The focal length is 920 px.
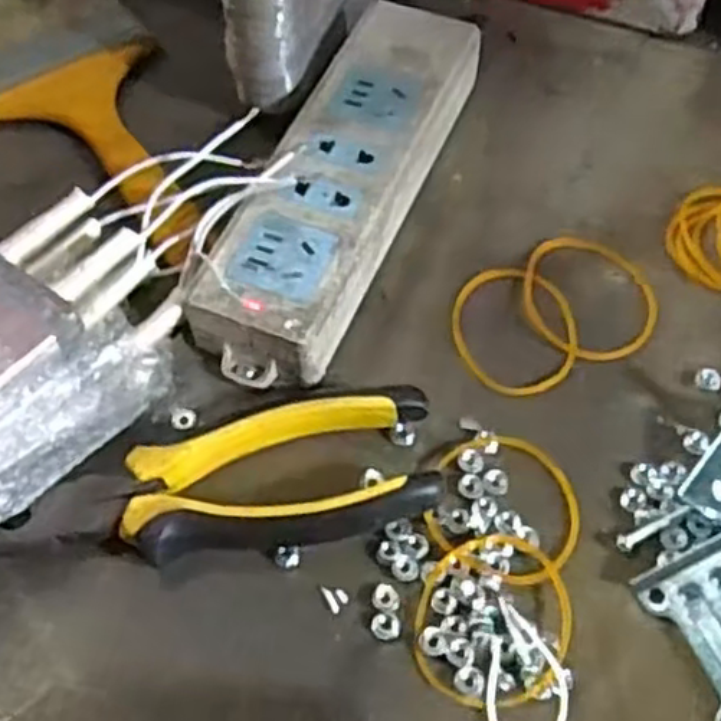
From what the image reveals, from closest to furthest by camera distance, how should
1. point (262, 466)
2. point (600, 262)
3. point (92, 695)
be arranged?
point (92, 695)
point (262, 466)
point (600, 262)

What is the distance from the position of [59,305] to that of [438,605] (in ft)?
0.520

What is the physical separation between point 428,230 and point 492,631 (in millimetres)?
168

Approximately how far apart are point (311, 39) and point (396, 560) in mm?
228

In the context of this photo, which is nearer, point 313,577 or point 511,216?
point 313,577

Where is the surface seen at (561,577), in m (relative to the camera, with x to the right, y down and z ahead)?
(0.068, 0.073, 0.310)

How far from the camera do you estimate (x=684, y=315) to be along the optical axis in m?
0.368

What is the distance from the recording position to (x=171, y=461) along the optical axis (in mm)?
312

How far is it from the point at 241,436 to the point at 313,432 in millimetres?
25

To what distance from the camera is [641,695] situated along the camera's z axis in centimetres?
29.1

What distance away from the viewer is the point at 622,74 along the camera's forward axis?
1.437 ft

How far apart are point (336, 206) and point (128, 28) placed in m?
0.161

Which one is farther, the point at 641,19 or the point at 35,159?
the point at 641,19

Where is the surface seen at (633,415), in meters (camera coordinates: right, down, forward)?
(0.101, 0.020, 0.345)

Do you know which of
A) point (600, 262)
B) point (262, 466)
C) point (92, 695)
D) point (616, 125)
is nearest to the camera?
point (92, 695)

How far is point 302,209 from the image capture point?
35.3cm

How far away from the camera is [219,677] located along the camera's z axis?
292 mm

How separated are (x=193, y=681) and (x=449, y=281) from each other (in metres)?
0.181

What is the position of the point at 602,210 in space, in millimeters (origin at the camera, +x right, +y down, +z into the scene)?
(101, -63, 392)

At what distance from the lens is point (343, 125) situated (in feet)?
1.242

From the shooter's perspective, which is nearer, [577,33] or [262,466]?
[262,466]

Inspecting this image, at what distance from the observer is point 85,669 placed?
28.9 cm

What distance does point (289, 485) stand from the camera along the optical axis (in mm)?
327
